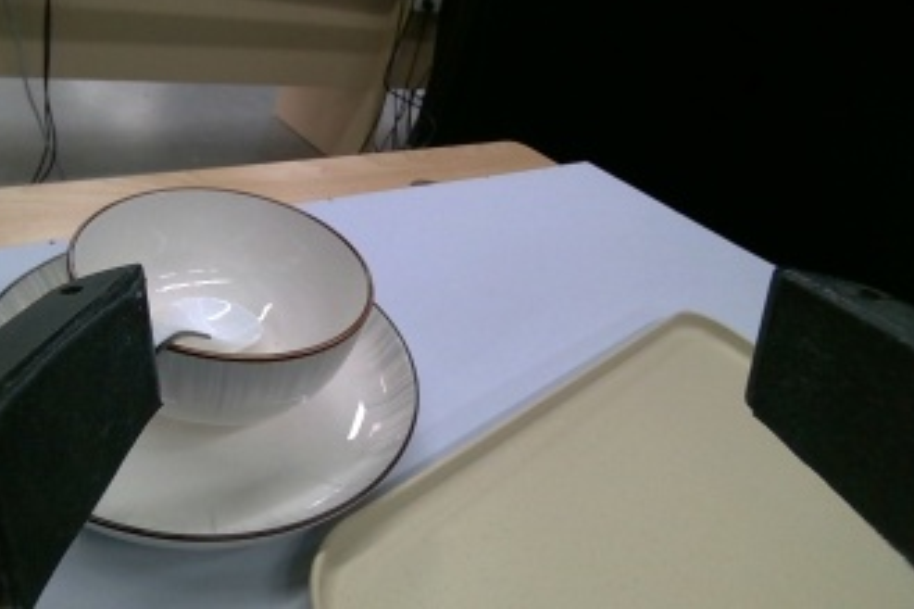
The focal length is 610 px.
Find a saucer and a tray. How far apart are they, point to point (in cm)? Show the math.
Saucer: at (215, 485), depth: about 23.0 cm
Tray: at (629, 501), depth: about 28.8 cm
Gap across the image: about 18.4 cm
Depth gap = 28.8 - 23.0 = 5.8 cm
Total distance = sqrt(gap across the image^2 + depth gap^2) = sqrt(18.4^2 + 5.8^2) = 19.3 cm
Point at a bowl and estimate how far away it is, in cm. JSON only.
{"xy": [259, 279], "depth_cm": 28.4}
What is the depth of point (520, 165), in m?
0.72
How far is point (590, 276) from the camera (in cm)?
48.1
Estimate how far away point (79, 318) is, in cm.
7.2
